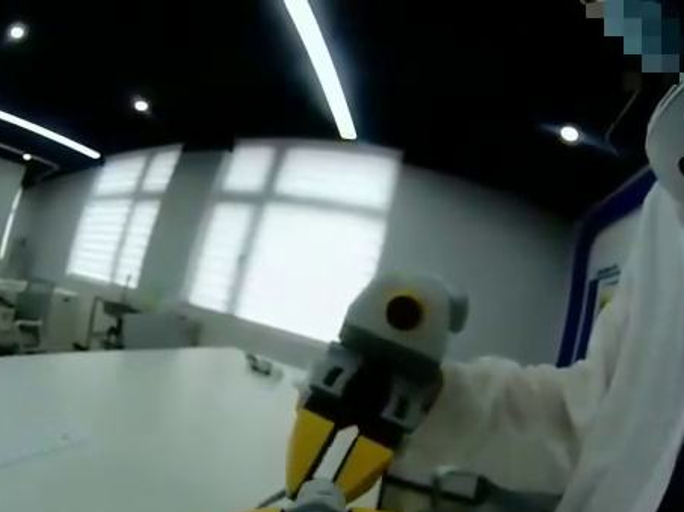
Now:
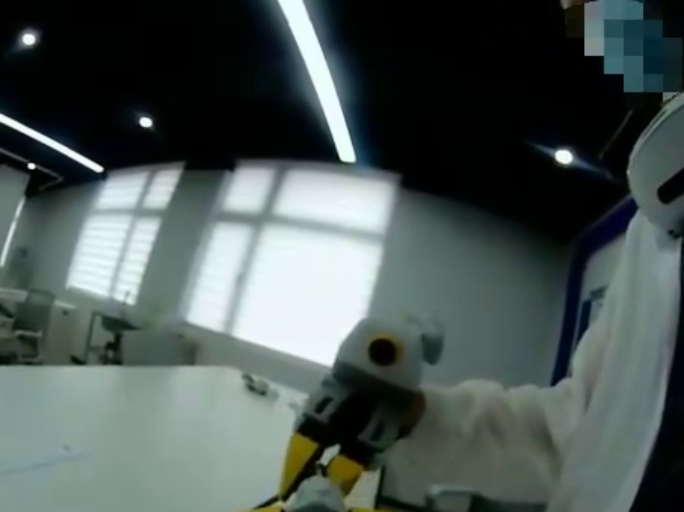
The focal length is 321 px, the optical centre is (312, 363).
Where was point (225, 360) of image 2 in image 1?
[229, 340]
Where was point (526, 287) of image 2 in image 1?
[532, 265]
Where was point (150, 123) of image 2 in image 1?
[145, 106]
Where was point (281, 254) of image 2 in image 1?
[284, 232]
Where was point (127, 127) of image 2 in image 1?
[123, 112]
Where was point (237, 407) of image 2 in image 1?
[241, 388]
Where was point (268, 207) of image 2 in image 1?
[269, 186]
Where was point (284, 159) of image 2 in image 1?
[284, 137]
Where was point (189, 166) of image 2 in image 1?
[187, 148]
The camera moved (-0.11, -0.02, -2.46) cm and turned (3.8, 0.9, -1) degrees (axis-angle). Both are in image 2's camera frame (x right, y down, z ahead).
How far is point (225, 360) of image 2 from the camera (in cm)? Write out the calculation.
Same point in image 1: (229, 340)
Lens distortion: small
Without the rotation = (229, 340) rotated by (-3.8, -0.9, 1) degrees = (224, 360)
Parallax in x = 224 - 225 = -1 px, too small to triangulate
Depth ≈ 277.4 cm
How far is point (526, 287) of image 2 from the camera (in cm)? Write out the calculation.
Same point in image 1: (532, 265)
Lens distortion: too large to triangulate
Depth ≈ 209.7 cm
